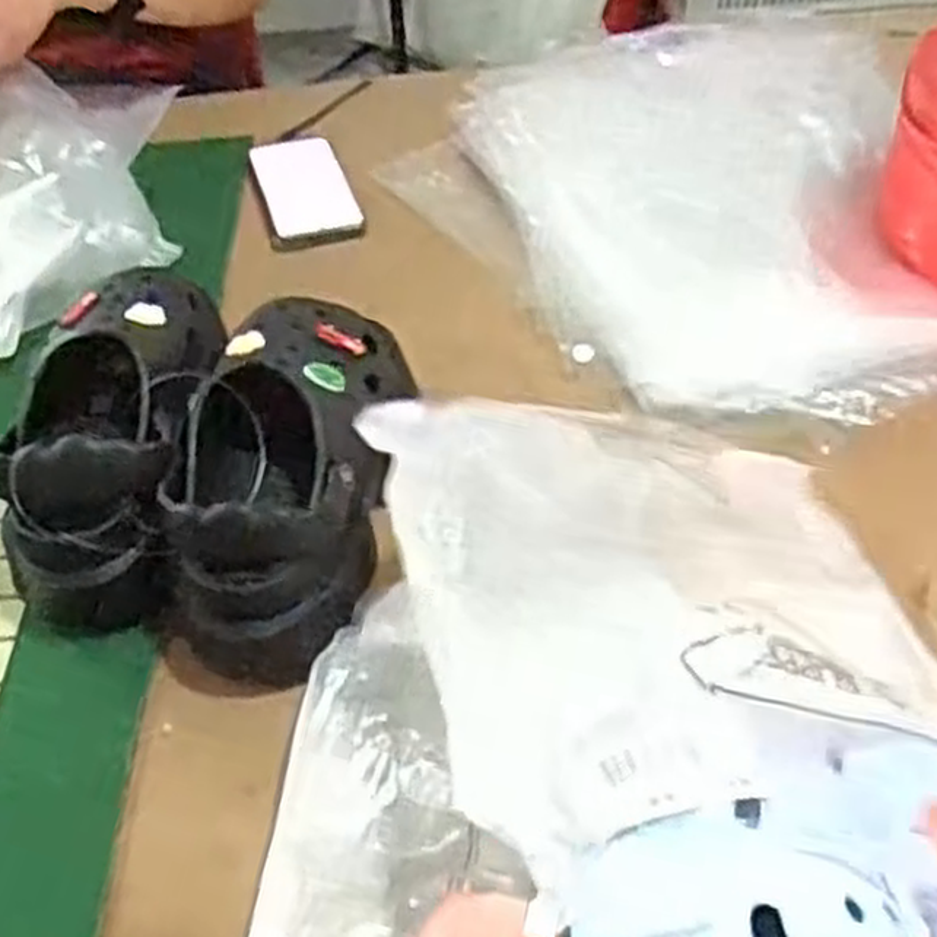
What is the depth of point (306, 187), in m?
0.959
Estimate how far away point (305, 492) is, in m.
0.620
